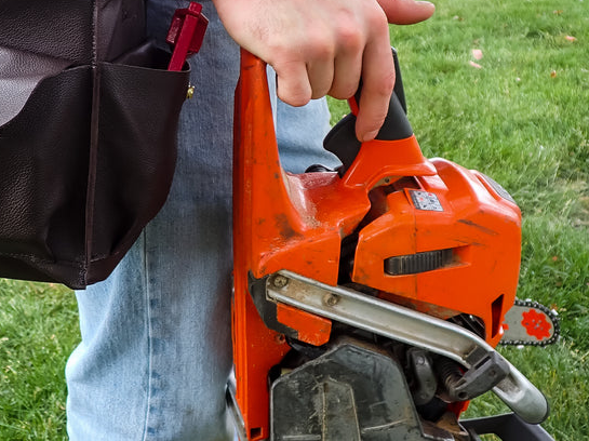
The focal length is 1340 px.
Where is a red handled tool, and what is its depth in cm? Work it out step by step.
Position in the image: (186, 34)
Endpoints: (174, 70), (196, 2)
Apparent size = sqrt((196 - 174)**2 + (70 - 2)**2) = 71 px
True size ~ 6.6 cm
Depth = focal length * true size / apparent size = 1340 * 6.6 / 71 = 124.6 cm
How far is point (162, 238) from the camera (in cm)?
136.4
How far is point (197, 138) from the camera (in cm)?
136.3
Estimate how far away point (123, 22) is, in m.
1.213
